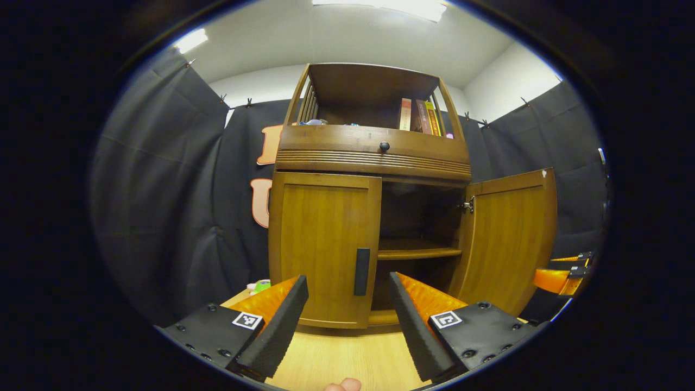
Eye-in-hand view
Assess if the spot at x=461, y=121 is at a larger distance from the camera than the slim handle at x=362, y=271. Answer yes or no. Yes
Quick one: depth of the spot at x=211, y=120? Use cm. Roughly 85.5 cm from the viewpoint.
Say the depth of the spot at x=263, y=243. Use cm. Looks like 100.7 cm.
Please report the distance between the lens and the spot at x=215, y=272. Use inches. I'd estimate 30.9 in.
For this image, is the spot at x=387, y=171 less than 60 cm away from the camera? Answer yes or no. Yes
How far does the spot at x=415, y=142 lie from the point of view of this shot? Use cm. It's about 45.8 cm away.
